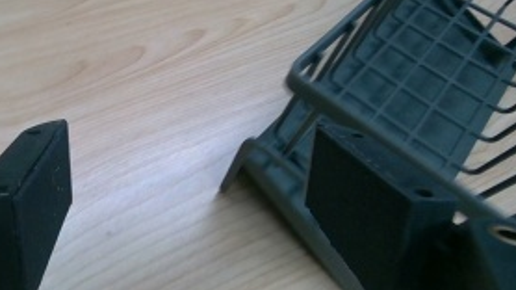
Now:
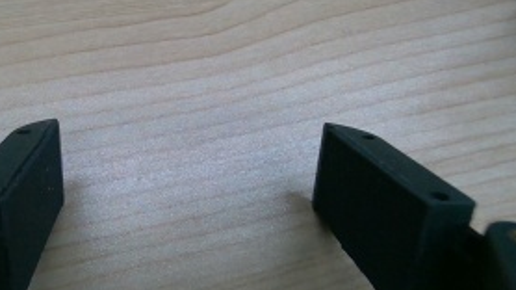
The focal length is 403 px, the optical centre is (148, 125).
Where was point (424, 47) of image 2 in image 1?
[159, 235]
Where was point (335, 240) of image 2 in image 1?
on the gripper
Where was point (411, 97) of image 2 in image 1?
[148, 278]
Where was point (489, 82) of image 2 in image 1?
[196, 255]
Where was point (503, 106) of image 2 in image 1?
[202, 272]
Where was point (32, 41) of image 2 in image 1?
out of view
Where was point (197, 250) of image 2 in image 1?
out of view
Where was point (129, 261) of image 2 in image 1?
out of view
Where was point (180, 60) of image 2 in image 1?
out of view
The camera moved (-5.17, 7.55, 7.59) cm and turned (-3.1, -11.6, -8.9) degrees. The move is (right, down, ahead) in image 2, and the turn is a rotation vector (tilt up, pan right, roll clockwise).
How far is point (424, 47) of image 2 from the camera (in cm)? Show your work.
Match in image 1: (159, 235)
Lens distortion: small
Corrected for the turn = (159, 235) rotated by (3.1, 11.6, 8.9) degrees = (225, 221)
Disparity in x = 225 - 424 = -199 px
Pixels from centre = 225 - 148 = 77 px
Depth = (focal length * move right - pixels from centre * move ahead) / disparity = (403 * (-5.17) - 77 * 7.59) / (-199) = (-2083.51 - 584.43) / (-199) = -2667.94 / (-199) = 13.4 cm
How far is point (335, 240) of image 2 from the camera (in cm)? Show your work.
Match in image 1: it moves with the camera, so can't triangulate
Depth by eye: about 10.2 cm
